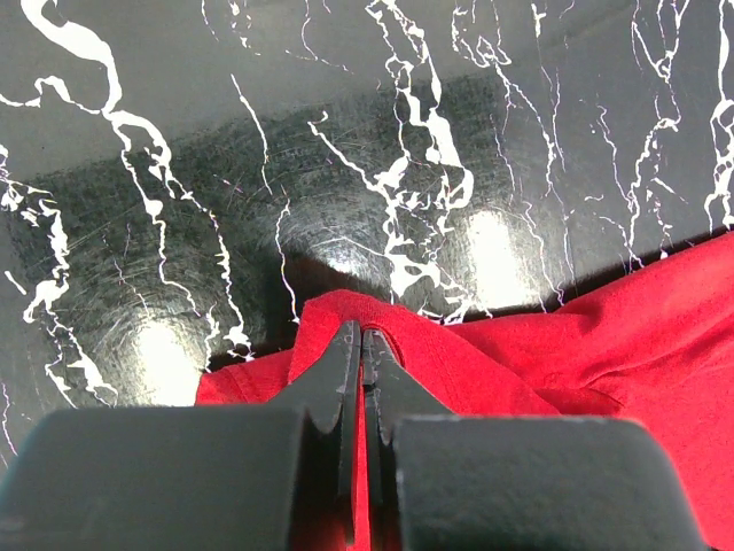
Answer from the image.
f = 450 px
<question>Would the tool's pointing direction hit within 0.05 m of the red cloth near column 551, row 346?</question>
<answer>No.</answer>
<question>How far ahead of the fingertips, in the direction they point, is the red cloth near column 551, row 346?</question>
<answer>4.6 cm.</answer>
